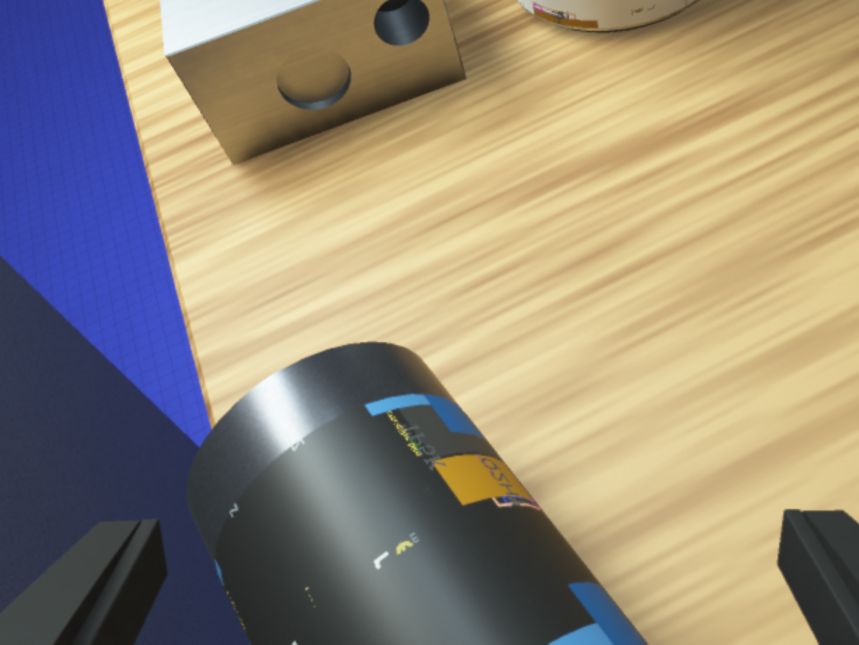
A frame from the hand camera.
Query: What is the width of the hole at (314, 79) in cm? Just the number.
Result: 2.2
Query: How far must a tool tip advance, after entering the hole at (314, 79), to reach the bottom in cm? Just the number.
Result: 0.4
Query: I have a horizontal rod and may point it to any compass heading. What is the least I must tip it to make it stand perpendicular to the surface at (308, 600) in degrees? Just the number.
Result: 64
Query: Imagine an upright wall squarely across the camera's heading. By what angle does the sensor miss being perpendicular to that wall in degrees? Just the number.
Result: 37
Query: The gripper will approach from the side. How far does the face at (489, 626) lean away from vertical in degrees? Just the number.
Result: 70
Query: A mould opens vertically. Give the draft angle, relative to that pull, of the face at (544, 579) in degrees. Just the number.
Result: 47
